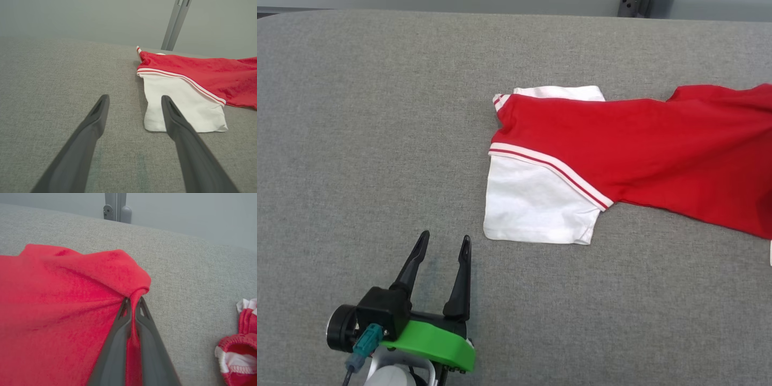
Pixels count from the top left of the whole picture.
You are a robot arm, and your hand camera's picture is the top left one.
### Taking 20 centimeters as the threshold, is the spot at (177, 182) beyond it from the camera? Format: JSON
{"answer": false}

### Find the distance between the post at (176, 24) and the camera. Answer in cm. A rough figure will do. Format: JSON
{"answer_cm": 63}

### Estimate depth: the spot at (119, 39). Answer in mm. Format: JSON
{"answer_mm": 654}

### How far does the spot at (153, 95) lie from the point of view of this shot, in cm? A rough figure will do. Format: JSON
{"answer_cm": 21}

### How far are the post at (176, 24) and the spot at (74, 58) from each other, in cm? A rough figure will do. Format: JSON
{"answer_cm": 57}

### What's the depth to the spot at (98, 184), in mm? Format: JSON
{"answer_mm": 128}

